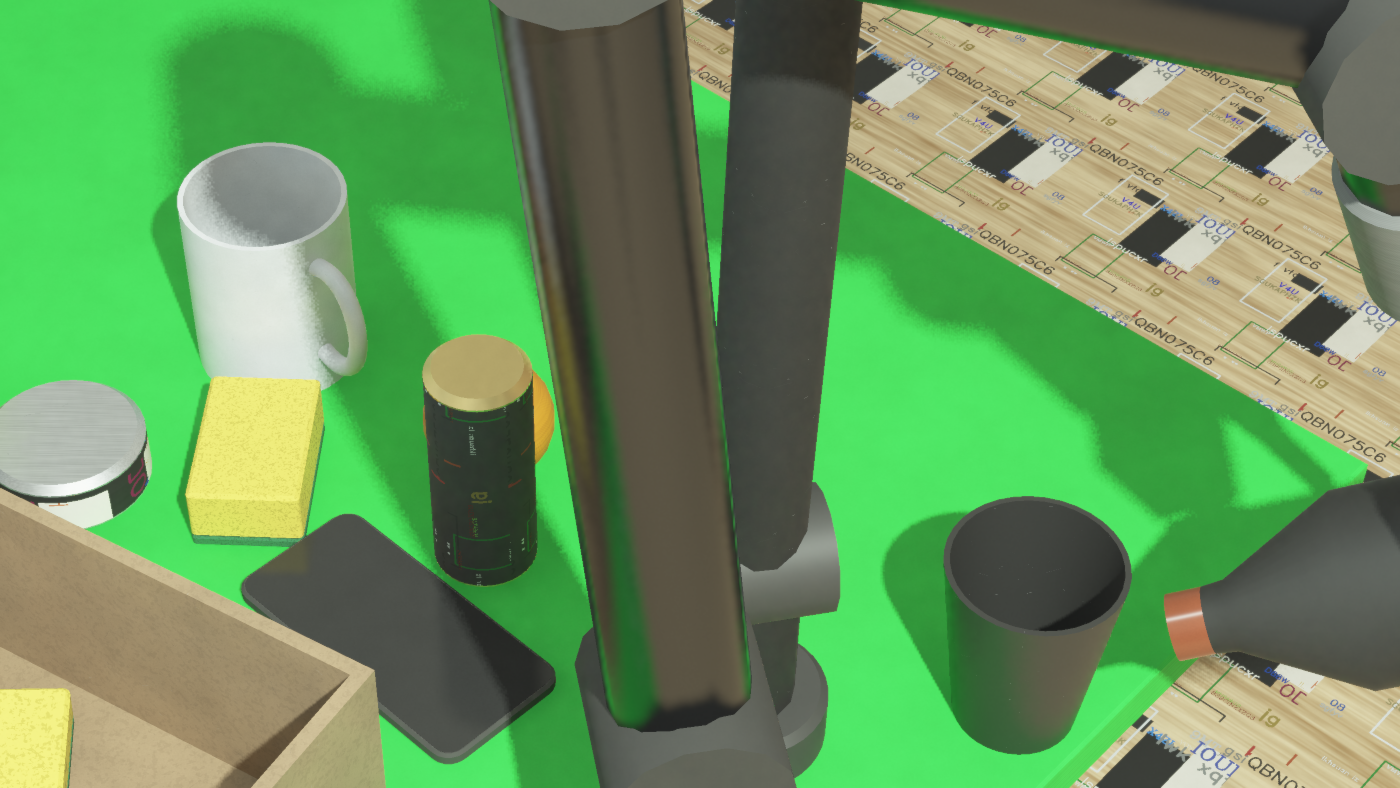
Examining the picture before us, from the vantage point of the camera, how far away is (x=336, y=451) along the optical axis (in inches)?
55.24

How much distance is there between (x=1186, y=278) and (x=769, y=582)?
1595 mm

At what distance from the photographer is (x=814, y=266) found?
1024 millimetres

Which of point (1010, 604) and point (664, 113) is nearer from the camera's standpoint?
point (664, 113)

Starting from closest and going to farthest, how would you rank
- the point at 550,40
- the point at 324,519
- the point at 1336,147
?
1. the point at 550,40
2. the point at 1336,147
3. the point at 324,519

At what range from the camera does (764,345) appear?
1052 mm

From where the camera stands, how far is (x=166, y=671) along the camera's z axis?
4.014 feet

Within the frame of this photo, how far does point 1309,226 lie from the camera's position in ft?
8.971

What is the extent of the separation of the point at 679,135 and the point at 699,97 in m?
0.809

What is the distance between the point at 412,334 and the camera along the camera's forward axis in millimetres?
1470

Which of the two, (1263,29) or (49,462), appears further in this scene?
(49,462)

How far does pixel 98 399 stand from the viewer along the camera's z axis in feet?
4.518

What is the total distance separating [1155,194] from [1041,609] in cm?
154.6

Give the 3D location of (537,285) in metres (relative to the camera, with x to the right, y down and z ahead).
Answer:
(-0.055, -0.037, 0.885)

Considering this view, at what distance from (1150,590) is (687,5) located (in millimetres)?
1745

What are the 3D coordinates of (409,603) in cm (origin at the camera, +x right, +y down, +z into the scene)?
(-14.6, 10.5, 131.7)

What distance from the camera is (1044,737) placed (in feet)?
4.129

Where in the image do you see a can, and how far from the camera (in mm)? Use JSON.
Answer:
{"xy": [481, 459], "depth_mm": 1266}
